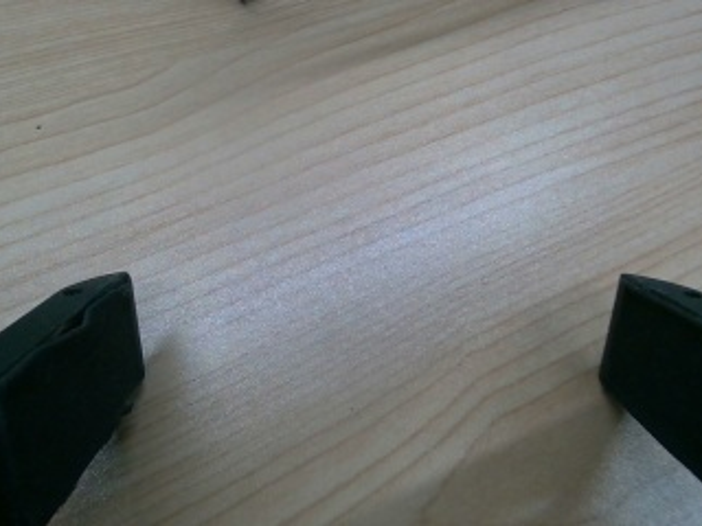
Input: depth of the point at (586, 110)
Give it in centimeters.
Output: Somewhere near 13.4 cm.
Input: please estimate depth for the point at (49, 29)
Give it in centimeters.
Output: That's 13.9 cm.
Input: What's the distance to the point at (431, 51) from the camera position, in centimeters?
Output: About 14.2 cm from the camera.
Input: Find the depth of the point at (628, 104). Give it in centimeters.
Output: The point at (628, 104) sits about 13.6 cm away.
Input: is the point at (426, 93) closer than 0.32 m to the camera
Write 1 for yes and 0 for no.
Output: 1
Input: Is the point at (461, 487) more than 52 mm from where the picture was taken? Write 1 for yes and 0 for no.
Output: 1
